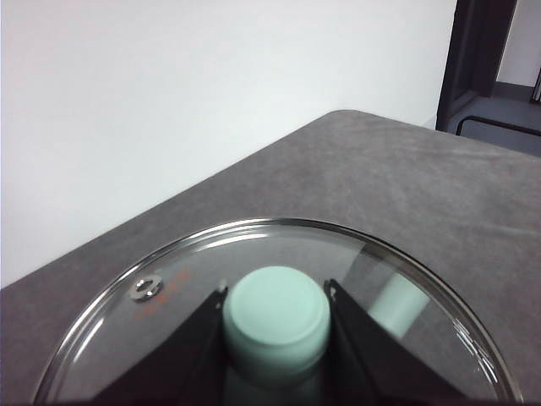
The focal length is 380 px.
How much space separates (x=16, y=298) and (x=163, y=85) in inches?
12.70

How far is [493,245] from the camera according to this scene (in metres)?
0.490

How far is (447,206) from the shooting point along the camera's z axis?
1.837 feet

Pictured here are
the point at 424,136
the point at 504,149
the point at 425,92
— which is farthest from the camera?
the point at 425,92

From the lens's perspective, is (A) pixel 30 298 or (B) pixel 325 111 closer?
(A) pixel 30 298

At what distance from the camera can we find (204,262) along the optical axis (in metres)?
0.178

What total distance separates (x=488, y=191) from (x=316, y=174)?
0.862 ft

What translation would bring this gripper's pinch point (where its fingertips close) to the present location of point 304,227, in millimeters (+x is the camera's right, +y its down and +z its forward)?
(13, -17, 67)

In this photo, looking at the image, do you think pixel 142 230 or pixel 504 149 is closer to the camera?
pixel 142 230

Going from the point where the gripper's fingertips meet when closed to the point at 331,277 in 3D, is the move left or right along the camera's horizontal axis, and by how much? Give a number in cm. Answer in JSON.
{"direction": "right", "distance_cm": 2.4}

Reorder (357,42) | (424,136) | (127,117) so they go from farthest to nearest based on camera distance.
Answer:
(357,42) → (424,136) → (127,117)

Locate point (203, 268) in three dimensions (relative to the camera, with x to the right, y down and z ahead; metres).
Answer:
(-0.034, 0.030, 0.176)

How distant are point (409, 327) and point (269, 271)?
0.272 ft

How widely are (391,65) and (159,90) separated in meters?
0.696

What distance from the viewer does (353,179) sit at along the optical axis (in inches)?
24.85

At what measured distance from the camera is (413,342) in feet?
0.519

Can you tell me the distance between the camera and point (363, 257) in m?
0.181

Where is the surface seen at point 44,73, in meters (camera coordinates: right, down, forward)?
(-0.254, -0.142, 0.421)

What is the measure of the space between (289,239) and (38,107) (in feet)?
1.256

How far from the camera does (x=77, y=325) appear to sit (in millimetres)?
146

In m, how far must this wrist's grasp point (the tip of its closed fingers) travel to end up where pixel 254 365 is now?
0.029

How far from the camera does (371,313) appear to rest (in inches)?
6.76

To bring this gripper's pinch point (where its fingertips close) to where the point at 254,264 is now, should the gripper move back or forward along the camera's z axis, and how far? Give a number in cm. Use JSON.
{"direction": "forward", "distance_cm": 5.8}

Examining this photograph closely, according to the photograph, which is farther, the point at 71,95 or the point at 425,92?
the point at 425,92

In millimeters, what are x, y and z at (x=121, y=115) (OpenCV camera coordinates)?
(-203, -115, 503)

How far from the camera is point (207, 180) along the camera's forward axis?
64.7 cm

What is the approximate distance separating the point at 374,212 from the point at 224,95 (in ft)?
0.990
